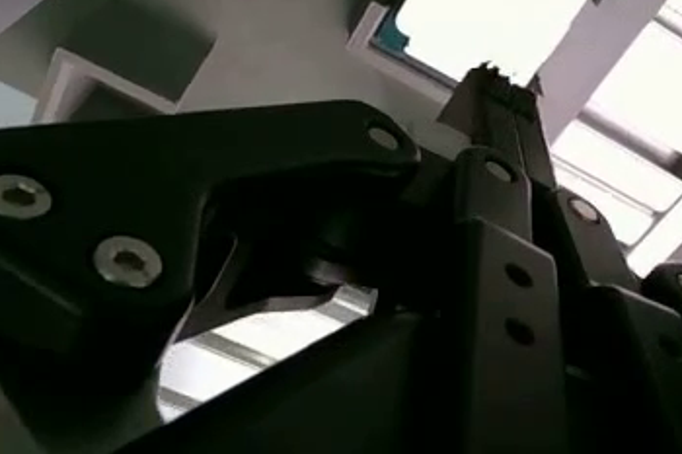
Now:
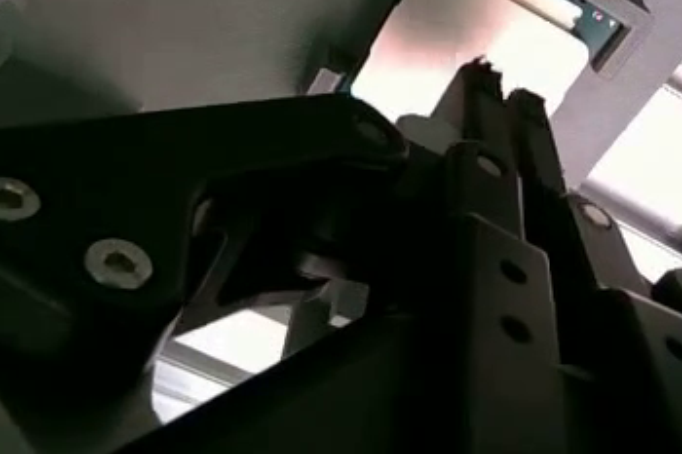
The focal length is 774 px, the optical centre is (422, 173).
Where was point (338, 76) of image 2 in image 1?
[384, 10]
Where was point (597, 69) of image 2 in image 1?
[596, 3]
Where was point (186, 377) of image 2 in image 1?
hidden
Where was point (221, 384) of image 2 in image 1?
hidden
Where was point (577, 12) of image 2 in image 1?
out of view
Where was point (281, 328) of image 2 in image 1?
hidden
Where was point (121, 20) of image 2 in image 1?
out of view
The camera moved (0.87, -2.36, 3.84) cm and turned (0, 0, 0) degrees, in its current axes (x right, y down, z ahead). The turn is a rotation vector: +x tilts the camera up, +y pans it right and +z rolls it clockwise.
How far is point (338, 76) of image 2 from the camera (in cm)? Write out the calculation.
In image 1: (384, 10)
Lens distortion: small
With the camera's turn undone = (384, 10) rotated by (0, 0, 0) degrees = (384, 10)
Disparity in y = 10 - 76 = -66 px
Pixels from centre = 10 - 173 = -163 px
Depth = (focal length * move down - pixels from centre * move ahead) / disparity = (774 * (-2.36) - (-163) * 3.84) / (-66) = (-1826.64 - (-625.92)) / (-66) = -1200.72 / (-66) = 18.2 cm
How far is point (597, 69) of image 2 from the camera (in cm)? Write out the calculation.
In image 1: (596, 3)
Lens distortion: small
With the camera's turn undone = (596, 3) rotated by (0, 0, 0) degrees = (596, 3)
Disparity in y = 3 - 69 = -66 px
Pixels from centre = 3 - 173 = -170 px
Depth = (focal length * move down - pixels from centre * move ahead) / disparity = (774 * (-2.36) - (-170) * 3.84) / (-66) = (-1826.64 - (-652.8)) / (-66) = -1173.84 / (-66) = 17.8 cm
